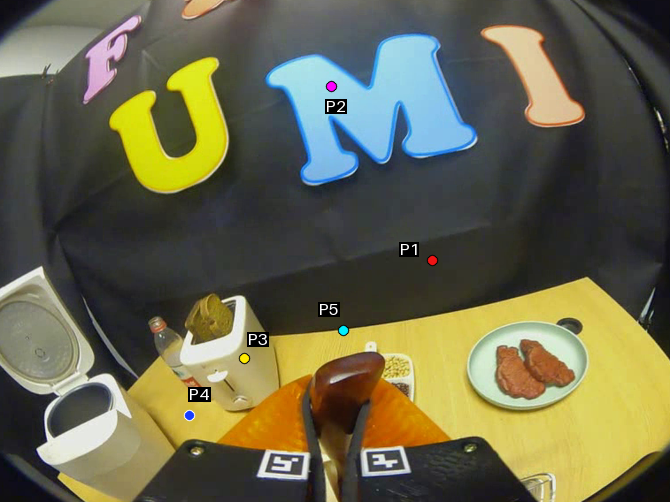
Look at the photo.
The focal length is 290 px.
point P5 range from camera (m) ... 0.63
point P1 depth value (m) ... 0.56
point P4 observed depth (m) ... 0.44
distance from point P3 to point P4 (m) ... 0.24
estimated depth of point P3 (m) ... 0.43
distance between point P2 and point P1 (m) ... 0.45
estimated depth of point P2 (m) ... 0.47
